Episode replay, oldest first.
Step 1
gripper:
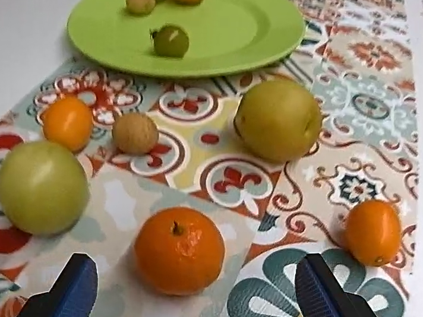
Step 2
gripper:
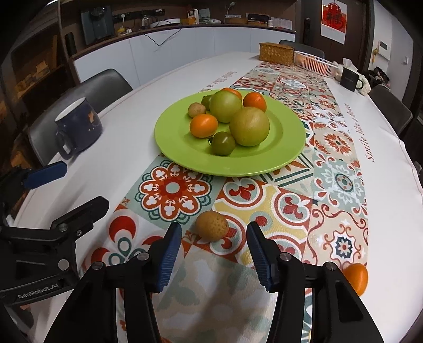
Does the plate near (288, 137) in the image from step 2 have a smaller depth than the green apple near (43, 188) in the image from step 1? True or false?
false

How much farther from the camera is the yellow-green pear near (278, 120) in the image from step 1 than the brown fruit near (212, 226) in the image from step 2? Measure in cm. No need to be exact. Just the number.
7

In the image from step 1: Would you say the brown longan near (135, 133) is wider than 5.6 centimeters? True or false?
false

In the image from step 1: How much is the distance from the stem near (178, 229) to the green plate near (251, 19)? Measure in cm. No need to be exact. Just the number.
26

